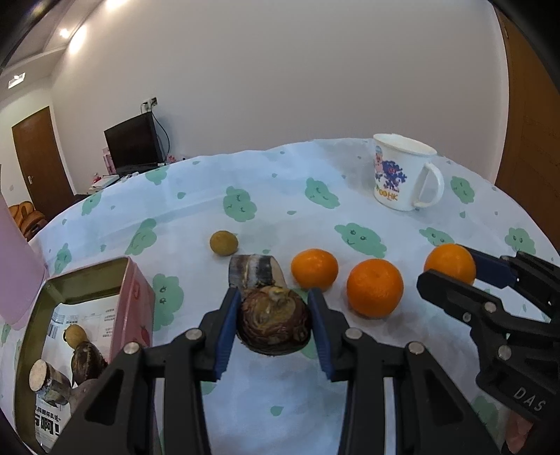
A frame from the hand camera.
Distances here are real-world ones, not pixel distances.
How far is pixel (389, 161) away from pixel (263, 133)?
44.4 inches
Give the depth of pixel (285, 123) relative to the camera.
44.1 inches
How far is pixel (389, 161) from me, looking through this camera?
9.4 inches
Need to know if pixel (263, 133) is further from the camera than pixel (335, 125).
Yep
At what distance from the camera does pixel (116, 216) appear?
10.2 inches
